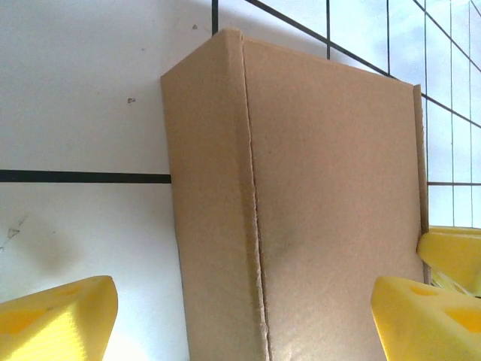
Q1. Is the paper box @ (331, 189) on the left or right of the gripper as seen in the photo?
A1. right

Q2. Estimate how much forward motion is left before the fingertips draw level with the paper box @ (331, 189). A rough figure will do.
A2. 43 millimetres

Q3. Quick one: in the hand's frame, is the paper box @ (331, 189) up or down from the tool line, and how far? A rough figure will do.
A3. up: 14 millimetres

